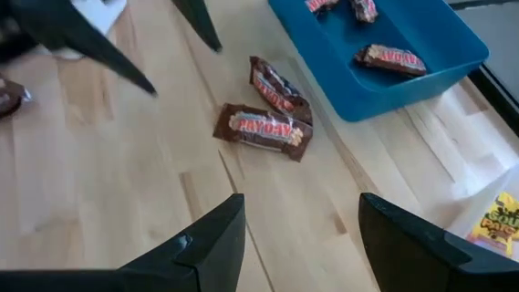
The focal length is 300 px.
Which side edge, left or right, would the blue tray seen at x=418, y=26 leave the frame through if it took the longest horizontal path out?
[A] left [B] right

A

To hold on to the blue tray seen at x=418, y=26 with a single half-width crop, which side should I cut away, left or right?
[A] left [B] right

A

